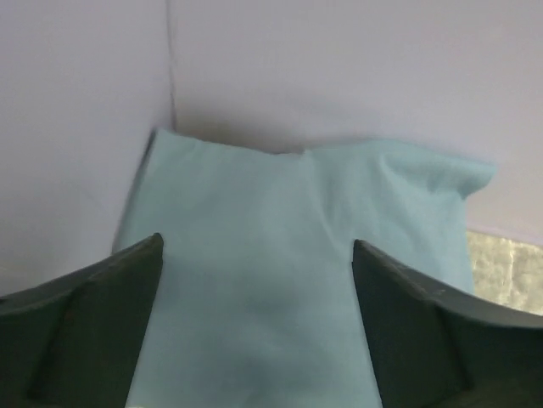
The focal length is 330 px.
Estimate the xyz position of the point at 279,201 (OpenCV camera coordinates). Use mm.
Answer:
(8, -4, 274)

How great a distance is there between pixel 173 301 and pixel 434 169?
0.247 m

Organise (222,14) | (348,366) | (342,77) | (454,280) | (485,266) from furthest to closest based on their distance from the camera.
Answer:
(485,266), (454,280), (348,366), (342,77), (222,14)

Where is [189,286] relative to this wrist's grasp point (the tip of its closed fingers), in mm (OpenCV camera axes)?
(-50, 38, 81)

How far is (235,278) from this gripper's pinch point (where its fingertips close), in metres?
0.102

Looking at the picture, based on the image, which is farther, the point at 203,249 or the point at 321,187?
the point at 321,187

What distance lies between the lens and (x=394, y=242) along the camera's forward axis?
28.5cm

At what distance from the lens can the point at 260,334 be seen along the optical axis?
247 millimetres

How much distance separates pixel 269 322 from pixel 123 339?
0.500 feet

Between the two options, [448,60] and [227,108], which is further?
[227,108]

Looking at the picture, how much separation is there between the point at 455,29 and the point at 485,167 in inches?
5.96

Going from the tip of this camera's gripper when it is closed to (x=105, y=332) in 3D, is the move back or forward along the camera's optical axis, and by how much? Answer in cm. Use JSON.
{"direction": "back", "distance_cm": 5.0}

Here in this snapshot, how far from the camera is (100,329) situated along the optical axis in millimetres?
96

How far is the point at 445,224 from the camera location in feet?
1.011

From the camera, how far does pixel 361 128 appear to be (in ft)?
0.868

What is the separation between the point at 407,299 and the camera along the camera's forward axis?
0.293 feet

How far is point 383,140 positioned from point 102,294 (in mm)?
242

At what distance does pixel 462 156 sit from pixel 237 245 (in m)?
0.207

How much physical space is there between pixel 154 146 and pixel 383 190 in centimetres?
19.4

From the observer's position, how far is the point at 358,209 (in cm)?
29.0

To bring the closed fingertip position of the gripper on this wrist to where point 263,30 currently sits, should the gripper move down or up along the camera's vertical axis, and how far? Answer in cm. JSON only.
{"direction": "up", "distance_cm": 12.6}

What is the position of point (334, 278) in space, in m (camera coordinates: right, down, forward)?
(0.053, 0.059, 0.272)

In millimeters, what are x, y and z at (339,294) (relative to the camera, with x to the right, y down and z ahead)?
(56, 72, 269)

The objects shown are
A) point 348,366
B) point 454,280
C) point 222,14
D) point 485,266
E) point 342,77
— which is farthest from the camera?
point 485,266

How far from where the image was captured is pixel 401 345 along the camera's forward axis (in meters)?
0.094

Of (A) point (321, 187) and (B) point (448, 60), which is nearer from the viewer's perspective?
(B) point (448, 60)

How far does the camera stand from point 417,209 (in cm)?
29.3
